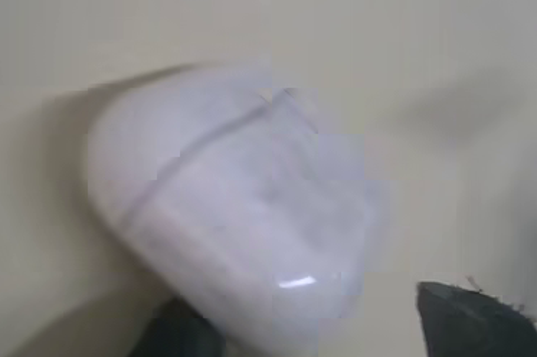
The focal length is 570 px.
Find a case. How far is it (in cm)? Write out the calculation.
Position in the image: (231, 242)
Edge pixels: (123, 96), (357, 294)
Size in the image = √((357 − 123)² + (294 − 96)²) = 307 px
Real size ≈ 4.3 cm
Distance = focal length × real size / size in the image = 570 × 4.3 / 307 = 8.0 cm
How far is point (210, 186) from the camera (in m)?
0.076
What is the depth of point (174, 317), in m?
0.074
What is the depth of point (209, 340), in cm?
7.3
